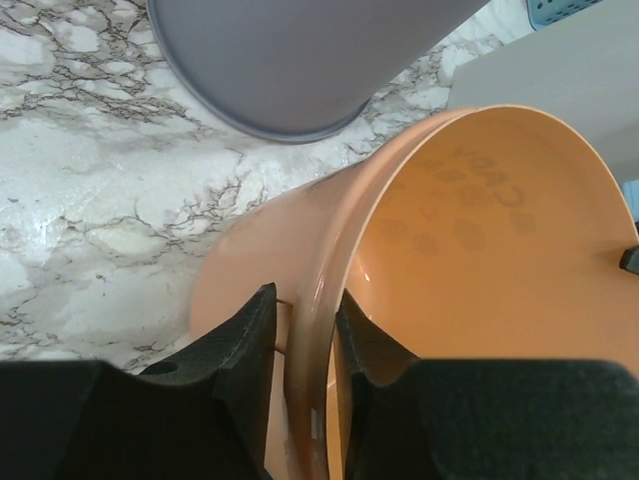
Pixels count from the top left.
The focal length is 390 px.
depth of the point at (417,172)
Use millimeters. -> 233
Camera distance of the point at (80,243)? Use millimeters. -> 309
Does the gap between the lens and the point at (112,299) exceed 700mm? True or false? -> False
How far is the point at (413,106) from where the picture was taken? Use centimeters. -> 47.1
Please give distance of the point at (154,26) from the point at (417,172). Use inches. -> 10.5
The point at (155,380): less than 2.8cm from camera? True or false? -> False
